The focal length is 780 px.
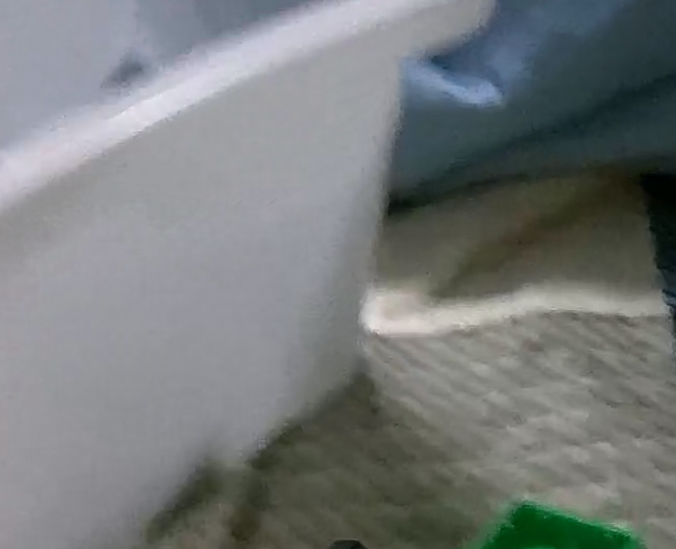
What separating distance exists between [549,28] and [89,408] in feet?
0.578

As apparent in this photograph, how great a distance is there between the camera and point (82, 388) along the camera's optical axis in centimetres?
14.4

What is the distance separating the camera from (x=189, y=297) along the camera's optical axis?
0.495 ft

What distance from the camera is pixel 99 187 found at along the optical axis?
104 millimetres

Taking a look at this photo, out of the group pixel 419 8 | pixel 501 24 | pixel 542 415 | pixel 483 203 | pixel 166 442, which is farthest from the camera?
pixel 483 203

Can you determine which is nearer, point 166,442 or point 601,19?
point 166,442

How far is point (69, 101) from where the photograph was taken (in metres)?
0.282

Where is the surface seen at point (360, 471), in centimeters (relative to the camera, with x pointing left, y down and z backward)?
(-0.5, 5.3, -20.6)

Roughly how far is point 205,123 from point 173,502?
0.404 feet

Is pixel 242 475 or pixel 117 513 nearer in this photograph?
pixel 117 513

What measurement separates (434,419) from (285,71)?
12.8 cm

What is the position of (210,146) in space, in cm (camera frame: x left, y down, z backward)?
(1.9, -1.9, -11.3)

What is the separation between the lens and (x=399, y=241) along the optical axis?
292 millimetres

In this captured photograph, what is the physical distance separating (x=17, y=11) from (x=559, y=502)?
0.765 feet

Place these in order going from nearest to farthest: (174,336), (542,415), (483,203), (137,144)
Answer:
(137,144) < (174,336) < (542,415) < (483,203)

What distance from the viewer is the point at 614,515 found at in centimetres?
16.9

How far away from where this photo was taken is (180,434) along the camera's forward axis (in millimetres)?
183

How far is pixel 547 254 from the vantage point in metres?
0.276

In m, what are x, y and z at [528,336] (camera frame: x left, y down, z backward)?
(-0.059, 0.019, -0.237)

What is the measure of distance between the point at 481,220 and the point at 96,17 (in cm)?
16.3

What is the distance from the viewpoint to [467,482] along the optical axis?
19.2 cm

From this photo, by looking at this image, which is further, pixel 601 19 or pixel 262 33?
pixel 601 19

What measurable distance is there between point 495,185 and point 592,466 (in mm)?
133
